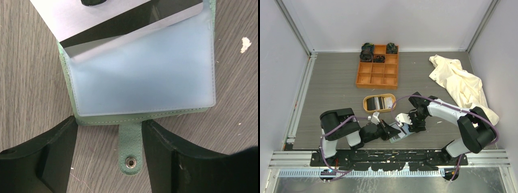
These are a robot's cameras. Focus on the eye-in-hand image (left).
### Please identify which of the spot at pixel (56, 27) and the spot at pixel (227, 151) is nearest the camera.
the spot at pixel (56, 27)

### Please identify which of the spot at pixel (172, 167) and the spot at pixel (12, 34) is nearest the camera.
the spot at pixel (172, 167)

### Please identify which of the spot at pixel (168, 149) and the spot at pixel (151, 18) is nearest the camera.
the spot at pixel (168, 149)

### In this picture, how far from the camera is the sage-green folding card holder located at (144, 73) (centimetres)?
11.7 cm

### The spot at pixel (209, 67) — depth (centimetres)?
11.7 cm

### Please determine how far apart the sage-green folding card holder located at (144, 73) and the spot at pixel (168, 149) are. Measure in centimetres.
5.4 cm

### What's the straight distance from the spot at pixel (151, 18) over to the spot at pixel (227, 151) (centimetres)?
14.2 cm

